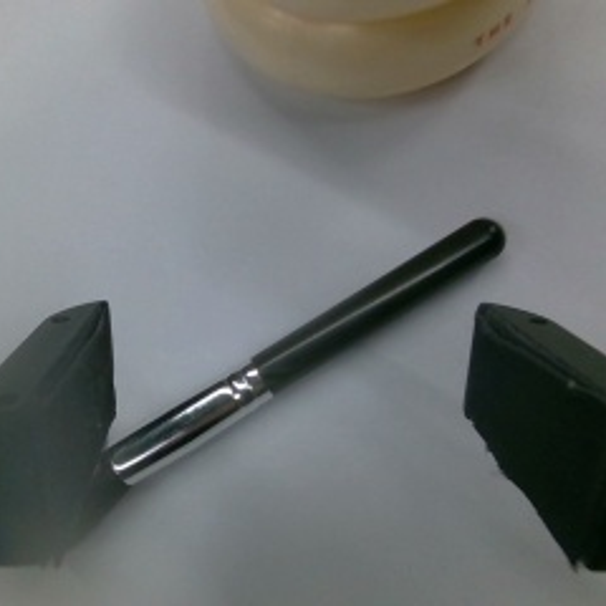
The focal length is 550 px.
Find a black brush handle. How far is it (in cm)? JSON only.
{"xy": [299, 352], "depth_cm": 14.5}
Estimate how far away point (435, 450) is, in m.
0.143
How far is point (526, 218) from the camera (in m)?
0.151
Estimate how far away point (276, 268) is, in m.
0.163
